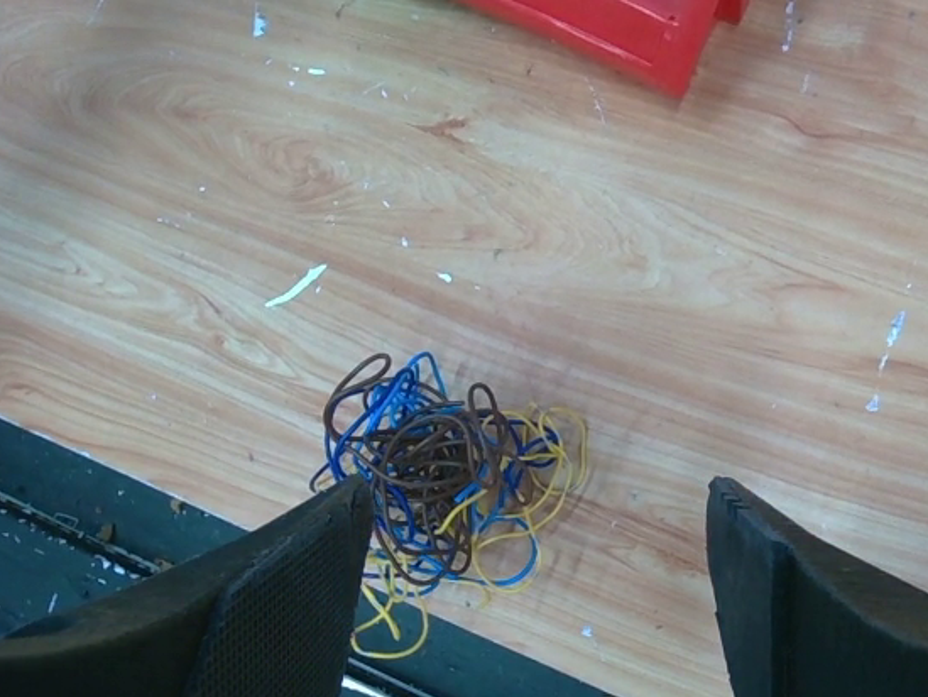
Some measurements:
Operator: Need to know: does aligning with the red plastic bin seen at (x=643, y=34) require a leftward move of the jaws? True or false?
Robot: false
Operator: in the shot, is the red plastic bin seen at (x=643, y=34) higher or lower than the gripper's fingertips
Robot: higher
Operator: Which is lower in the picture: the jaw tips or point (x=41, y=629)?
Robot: point (x=41, y=629)
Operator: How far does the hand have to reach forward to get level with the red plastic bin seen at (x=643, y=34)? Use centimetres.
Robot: roughly 21.1 centimetres
